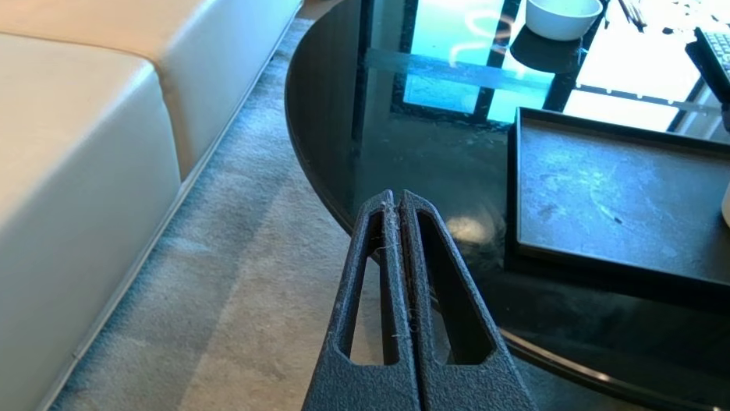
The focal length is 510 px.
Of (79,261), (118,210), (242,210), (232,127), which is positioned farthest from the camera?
(232,127)

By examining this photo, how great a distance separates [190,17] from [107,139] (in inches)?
12.54

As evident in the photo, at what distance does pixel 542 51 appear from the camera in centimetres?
83.3

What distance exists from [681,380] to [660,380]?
0.060 feet

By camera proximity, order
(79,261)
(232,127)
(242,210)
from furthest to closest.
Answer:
1. (232,127)
2. (242,210)
3. (79,261)

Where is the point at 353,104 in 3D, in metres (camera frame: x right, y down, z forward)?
(-0.016, -0.130, 0.682)

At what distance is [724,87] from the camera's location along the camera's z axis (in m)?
0.784

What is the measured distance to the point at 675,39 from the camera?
35.43 inches

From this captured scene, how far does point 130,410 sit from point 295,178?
61.0 cm

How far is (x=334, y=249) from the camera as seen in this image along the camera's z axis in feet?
3.499

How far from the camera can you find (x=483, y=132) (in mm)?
655

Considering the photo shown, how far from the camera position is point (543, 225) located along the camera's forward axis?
1.739 ft

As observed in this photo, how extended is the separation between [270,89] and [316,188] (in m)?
0.979

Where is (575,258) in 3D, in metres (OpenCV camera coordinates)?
(0.200, 0.052, 0.492)

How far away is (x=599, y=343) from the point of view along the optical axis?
17.33 inches

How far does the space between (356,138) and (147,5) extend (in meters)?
0.517

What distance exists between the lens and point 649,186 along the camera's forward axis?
23.22 inches

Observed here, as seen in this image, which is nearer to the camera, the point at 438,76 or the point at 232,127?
the point at 438,76

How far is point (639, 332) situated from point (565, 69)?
1.546ft

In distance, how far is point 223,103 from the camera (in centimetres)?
107.9

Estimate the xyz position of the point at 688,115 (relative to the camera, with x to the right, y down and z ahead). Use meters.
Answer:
(0.446, -0.123, 0.726)

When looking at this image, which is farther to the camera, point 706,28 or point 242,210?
point 242,210

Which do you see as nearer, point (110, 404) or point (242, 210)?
point (110, 404)
